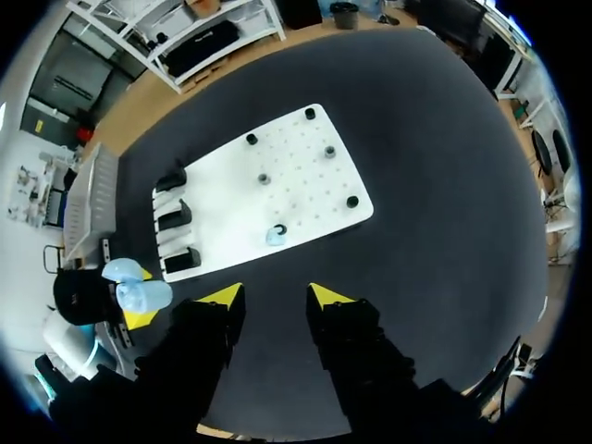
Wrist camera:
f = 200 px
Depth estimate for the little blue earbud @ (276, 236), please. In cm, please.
Approximately 19.3 centimeters.

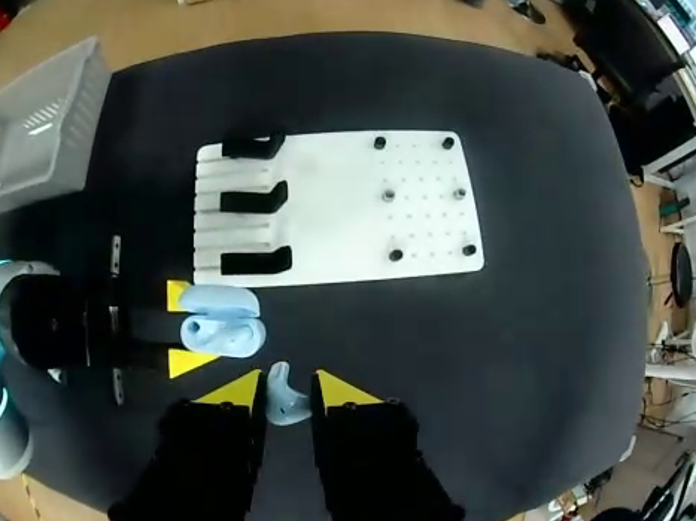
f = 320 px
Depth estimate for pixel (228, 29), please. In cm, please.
Approximately 119.8 centimeters.

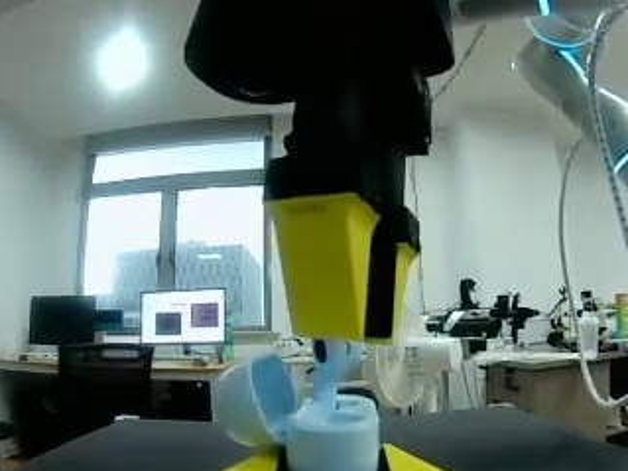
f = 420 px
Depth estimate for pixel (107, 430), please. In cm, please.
Approximately 53.0 centimeters.

